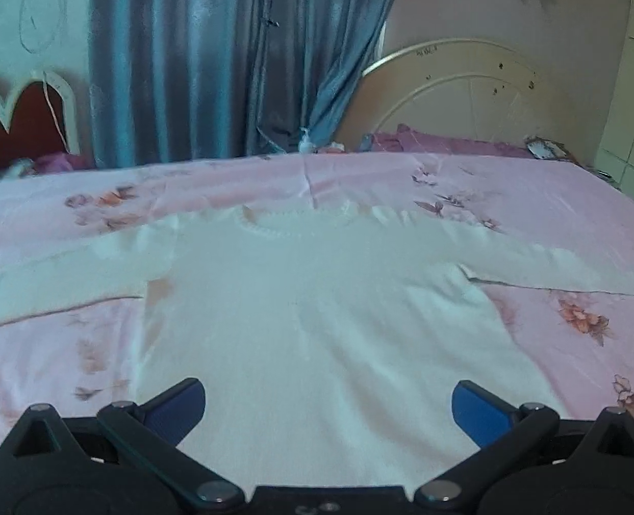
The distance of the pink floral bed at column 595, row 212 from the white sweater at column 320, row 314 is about 70.9 cm.
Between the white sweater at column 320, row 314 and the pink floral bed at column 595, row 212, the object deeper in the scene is the pink floral bed.
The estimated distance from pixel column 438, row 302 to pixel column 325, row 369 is 15.6 cm.
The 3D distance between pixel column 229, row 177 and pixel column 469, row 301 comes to 43.4 cm.
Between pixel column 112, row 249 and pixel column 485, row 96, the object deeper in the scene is pixel column 485, row 96.
